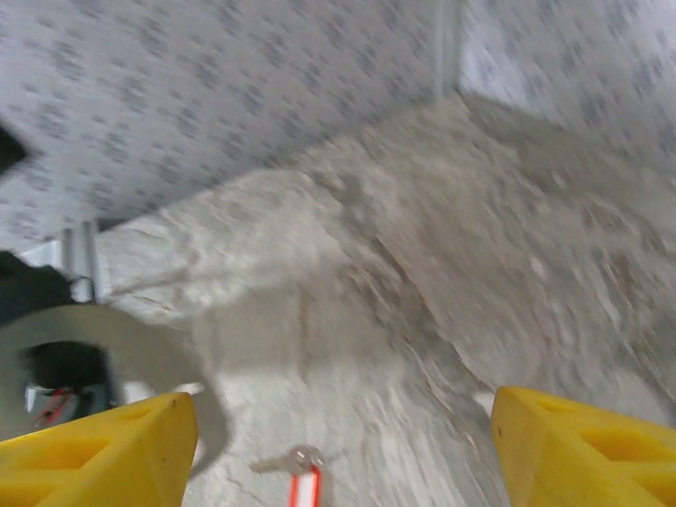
EE-frame vertical error the tiny red-tagged silver key at pixel (303, 476): Down: 23 cm.
L/R offset from the gripper to the tiny red-tagged silver key at pixel (303, 476): Left: 3 cm.
forward distance from the fingertips along the approach axis to the tiny red-tagged silver key at pixel (303, 476): 15 cm.
